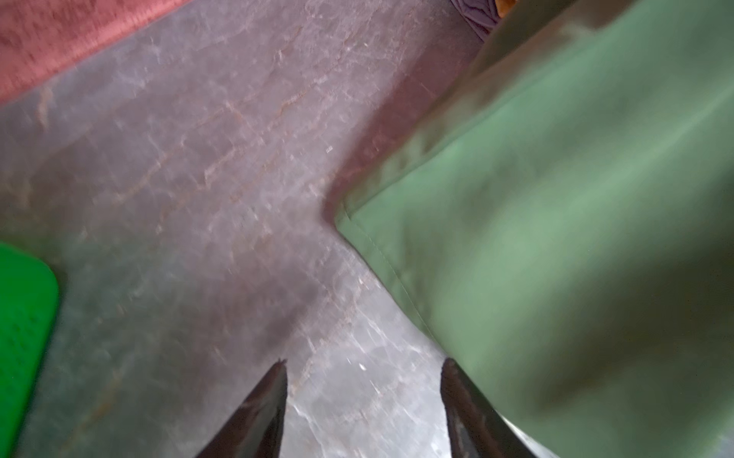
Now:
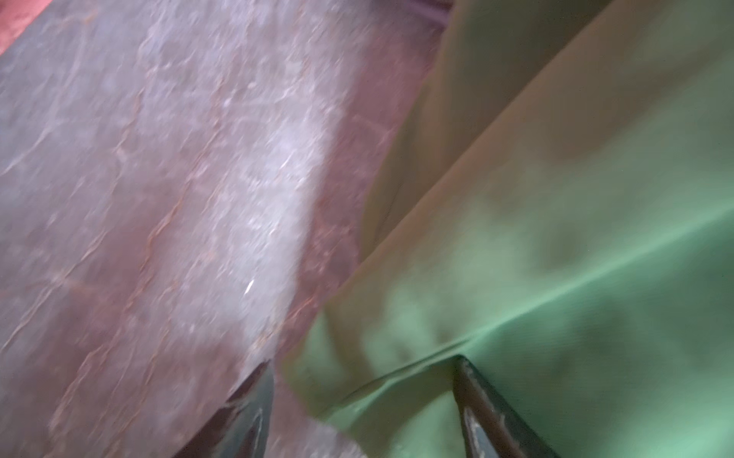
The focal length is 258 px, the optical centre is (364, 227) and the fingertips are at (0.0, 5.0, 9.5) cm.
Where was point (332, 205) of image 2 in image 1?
[389, 126]
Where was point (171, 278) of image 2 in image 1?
[288, 128]
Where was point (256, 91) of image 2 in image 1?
[367, 49]
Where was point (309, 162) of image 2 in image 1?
[385, 99]
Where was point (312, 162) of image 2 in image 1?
[387, 99]
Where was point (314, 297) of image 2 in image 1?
[363, 168]
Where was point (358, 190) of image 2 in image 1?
[408, 123]
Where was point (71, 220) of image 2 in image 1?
[244, 78]
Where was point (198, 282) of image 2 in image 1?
[302, 136]
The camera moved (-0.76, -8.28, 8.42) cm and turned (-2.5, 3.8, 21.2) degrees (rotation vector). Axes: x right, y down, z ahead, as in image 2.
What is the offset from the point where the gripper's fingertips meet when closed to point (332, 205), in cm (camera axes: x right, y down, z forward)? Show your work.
In image 1: (389, 126)
Lens distortion: small, but non-square pixels can throw off triangulation
Depth by eye: about 14.1 cm
Right of the camera = (x - centre x) * depth / focal length = (332 - 364) * 14.1 / 258 = -1.7 cm
Down from the camera = (y - centre y) * depth / focal length = (205 - 227) * 14.1 / 258 = -1.2 cm
From the fingertips = (right, down, depth) - fingertips = (-1.7, -1.2, 14.1) - (0.0, 5.0, 9.5) = (-1.7, -6.2, 4.6) cm
Would the fingertips close on that exact spot? no
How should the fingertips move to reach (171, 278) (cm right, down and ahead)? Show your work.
In image 1: (288, 128)
Lens distortion: small, but non-square pixels can throw off triangulation
Depth by eye: about 13.2 cm
Right of the camera = (x - centre x) * depth / focal length = (171 - 364) * 13.2 / 258 = -9.9 cm
Down from the camera = (y - centre y) * depth / focal length = (278 - 227) * 13.2 / 258 = 2.6 cm
From the fingertips = (right, down, depth) - fingertips = (-9.9, 2.6, 13.2) - (0.0, 5.0, 9.5) = (-9.9, -2.4, 3.7) cm
Would the fingertips close on that exact spot? no
